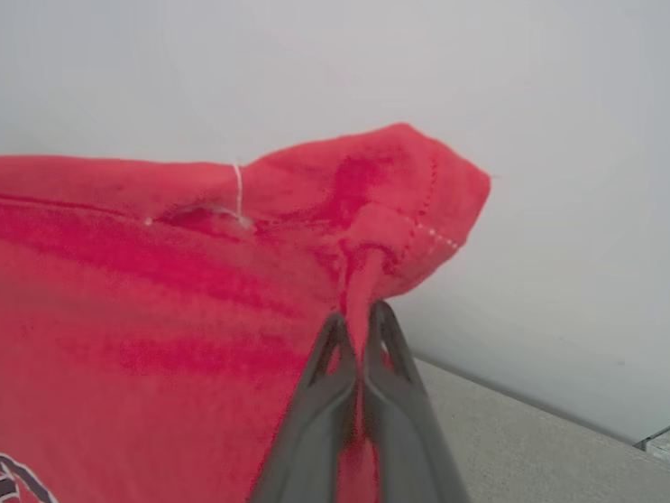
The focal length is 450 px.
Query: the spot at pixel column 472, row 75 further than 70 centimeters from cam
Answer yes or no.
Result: No
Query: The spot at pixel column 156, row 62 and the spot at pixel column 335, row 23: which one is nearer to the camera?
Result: The spot at pixel column 335, row 23
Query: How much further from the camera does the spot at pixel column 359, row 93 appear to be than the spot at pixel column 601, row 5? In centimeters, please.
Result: Roughly 10.6 centimeters
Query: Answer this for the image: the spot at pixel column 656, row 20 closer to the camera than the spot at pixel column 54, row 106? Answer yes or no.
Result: Yes
